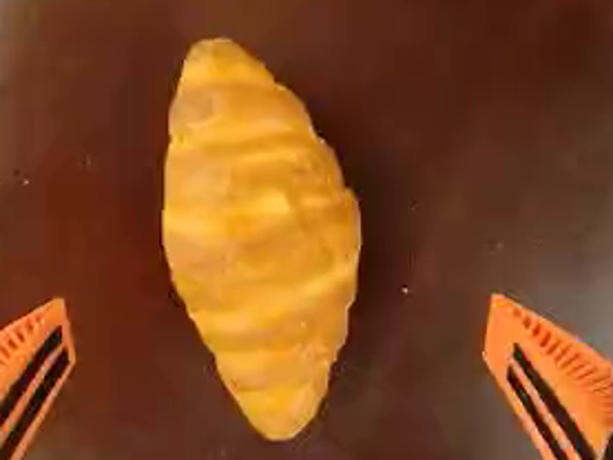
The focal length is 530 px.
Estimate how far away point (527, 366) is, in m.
0.153
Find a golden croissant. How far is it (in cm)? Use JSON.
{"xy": [260, 204], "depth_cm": 16.7}
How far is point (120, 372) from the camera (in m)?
0.222
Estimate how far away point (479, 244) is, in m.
0.207
